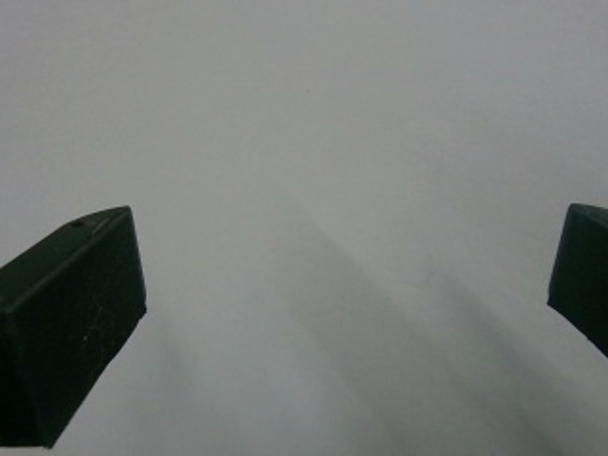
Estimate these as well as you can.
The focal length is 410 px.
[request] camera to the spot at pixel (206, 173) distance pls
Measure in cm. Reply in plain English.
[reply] The camera sees the spot at pixel (206, 173) at a depth of 17.6 centimetres.
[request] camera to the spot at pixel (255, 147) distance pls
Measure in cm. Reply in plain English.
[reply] The camera sees the spot at pixel (255, 147) at a depth of 17.7 centimetres.
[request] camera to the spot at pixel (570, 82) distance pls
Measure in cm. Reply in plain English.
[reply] The camera sees the spot at pixel (570, 82) at a depth of 16.0 centimetres.
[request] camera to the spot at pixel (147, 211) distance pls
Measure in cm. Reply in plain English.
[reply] The camera sees the spot at pixel (147, 211) at a depth of 17.3 centimetres.
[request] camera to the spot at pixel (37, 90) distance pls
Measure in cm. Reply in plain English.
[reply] The camera sees the spot at pixel (37, 90) at a depth of 23.0 centimetres.
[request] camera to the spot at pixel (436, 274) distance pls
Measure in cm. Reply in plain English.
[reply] The camera sees the spot at pixel (436, 274) at a depth of 13.6 centimetres.
